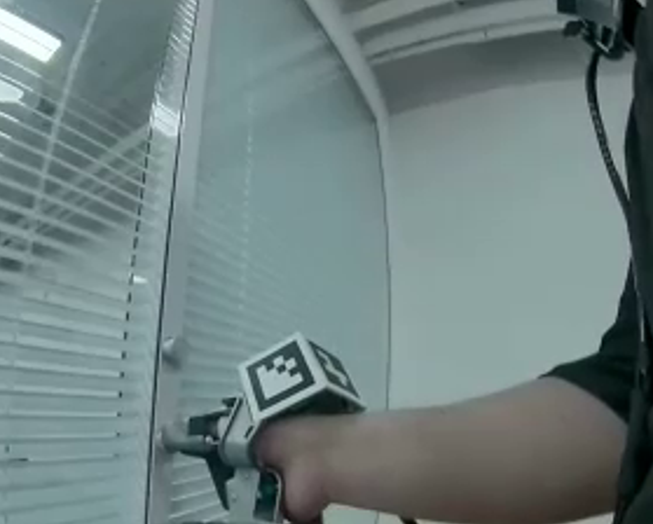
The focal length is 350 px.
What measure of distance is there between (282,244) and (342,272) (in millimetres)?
258

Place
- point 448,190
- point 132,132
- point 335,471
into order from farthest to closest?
point 448,190, point 132,132, point 335,471

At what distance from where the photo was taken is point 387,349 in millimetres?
1093

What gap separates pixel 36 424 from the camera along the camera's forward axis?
8.78 inches

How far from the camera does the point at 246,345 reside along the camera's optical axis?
508mm

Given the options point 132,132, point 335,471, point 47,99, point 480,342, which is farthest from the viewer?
point 480,342

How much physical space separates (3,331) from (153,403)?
7.06 inches

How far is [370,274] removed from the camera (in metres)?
1.05

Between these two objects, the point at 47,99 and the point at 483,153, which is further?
the point at 483,153

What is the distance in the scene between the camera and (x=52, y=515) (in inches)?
8.11

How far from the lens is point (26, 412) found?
0.22 m

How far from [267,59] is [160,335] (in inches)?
25.65

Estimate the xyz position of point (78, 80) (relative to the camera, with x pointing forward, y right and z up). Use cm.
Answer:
(33.3, -25.7, 22.5)

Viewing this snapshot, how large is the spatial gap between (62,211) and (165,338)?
0.18 metres

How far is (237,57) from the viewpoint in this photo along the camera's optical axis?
0.64 metres

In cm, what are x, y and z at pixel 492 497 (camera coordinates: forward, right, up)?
(19.9, 11.7, -14.1)

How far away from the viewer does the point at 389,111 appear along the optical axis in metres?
1.67

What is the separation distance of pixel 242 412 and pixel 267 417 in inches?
1.21

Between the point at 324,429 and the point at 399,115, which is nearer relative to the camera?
the point at 324,429

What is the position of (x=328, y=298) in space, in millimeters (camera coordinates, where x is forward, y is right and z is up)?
(781, 6, -77)

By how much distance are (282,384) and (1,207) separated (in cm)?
30.1

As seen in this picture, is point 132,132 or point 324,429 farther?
point 132,132

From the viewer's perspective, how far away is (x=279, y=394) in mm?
261
